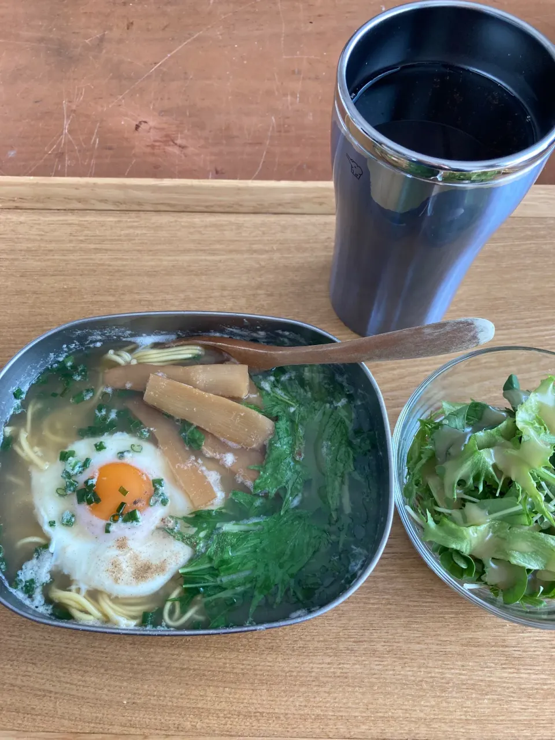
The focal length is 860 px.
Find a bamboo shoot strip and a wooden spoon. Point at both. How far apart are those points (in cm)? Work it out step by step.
Bamboo shoot strip: at (187, 375), depth ≈ 42.9 cm
Wooden spoon: at (359, 348), depth ≈ 39.6 cm
Difference across the image ≈ 8.4 cm
Depth difference = 42.9 - 39.6 = 3.3 cm
Distance = √(difference across the image² + depth difference²) = √(8.4² + 3.3²) = 9.0 cm
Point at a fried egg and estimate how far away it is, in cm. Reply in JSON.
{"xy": [88, 523], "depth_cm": 42.0}
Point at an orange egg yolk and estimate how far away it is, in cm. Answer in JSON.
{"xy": [118, 488], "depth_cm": 42.1}
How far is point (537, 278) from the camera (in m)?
0.461
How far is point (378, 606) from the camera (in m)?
0.394
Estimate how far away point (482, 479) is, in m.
0.369
